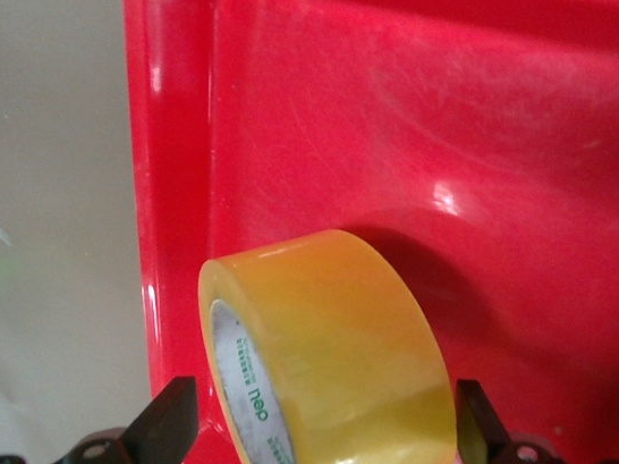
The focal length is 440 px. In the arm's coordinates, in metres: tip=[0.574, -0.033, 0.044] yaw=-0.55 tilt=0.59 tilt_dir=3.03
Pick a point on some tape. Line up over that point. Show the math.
Tape: at (332, 384)
Going straight down, the gripper lands at: (385, 332)
Gap right in the image ≈ 0.021 m (measured parallel to the ground, though from here the point appears left of the landing spot)
Gap up in the image ≈ 0.033 m (measured parallel to the ground, though from here the point appears below the landing spot)
Image right, in the arm's axes = (cos(yaw), sin(yaw)) = (cos(-0.55), sin(-0.55)) = (0.853, -0.523)
Image up, in the arm's axes = (-sin(yaw), cos(yaw)) = (0.523, 0.853)
Move = gap right × image right + gap up × image up = 0.021 × (0.853, -0.523) + 0.033 × (0.523, 0.853) = (0.035, 0.017) m
New position = tip + move = (0.574, -0.033) + (0.035, 0.017) = (0.609, -0.016) m
Length of the move = √(0.035² + 0.017²) = 0.039 m
Lined up to begin with (within 0.02 m)? 0.039 ≥ 0.02, so no
